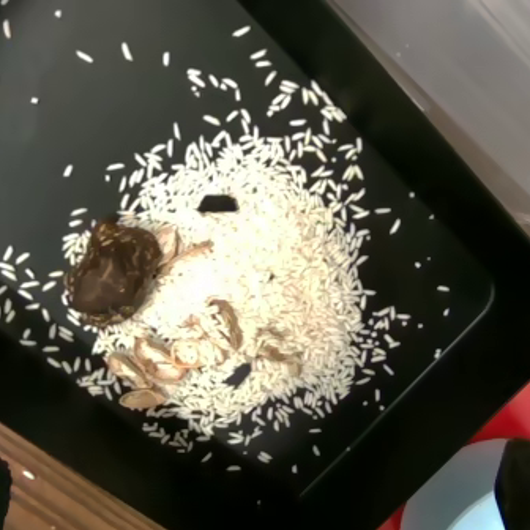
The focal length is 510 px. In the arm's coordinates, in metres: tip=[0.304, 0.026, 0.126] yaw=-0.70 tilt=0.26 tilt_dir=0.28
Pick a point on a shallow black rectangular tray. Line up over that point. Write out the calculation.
Shallow black rectangular tray: pixel (264, 515)
Going straight down, the gripper lands at: (206, 293)
Error right in the image: about 0.029 m
Error up in the image: about -0.120 m
Image right, in the arm's axes = (cos(yaw), sin(yaw)) = (cos(-0.70), sin(-0.70)) = (0.765, -0.644)
Image up, in the arm's axes = (-sin(yaw), cos(yaw)) = (0.644, 0.765)
Move = error right * image right + error up * image up = 0.029 * (0.765, -0.644) + (-0.120) * (0.644, 0.765) = (-0.055, -0.110) m
Target = tip + move = (0.304, 0.026) + (-0.055, -0.110) = (0.249, -0.084) m
Distance to move = sqrt((-0.055)^2 + (-0.110)^2) = 0.123 m
Lined up before the move (within 0.02 m)? 0.123 >= 0.02, so no
